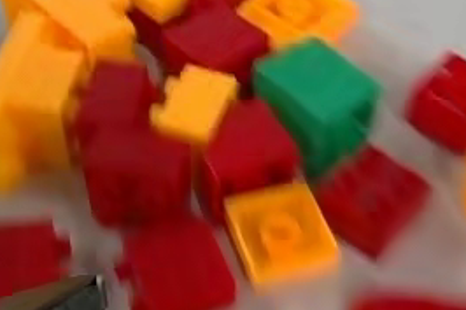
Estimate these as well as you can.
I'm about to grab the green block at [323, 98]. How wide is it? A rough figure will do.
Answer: Around 3 centimetres across.
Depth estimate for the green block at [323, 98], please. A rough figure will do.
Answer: The camera is 23 centimetres from the green block at [323, 98].
